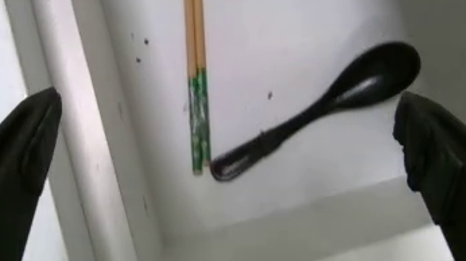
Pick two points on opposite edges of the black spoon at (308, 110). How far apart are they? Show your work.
Real size ≈ 17.4 cm
Edges: (212, 160), (418, 54)
Size in pixels = √((418 − 212)² + (160 − 54)²) = 232 px
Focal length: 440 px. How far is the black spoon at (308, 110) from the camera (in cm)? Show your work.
Depth = focal length × real size / size in pixels = 440 × 17.4 / 232 = 33.0 cm
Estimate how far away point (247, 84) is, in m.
0.344
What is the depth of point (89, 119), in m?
0.196
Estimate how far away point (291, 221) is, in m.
0.287
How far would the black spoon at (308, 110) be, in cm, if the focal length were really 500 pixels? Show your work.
Depth = focal length × real size / size in pixels = 500 × 17.4 / 232 = 37.5 cm
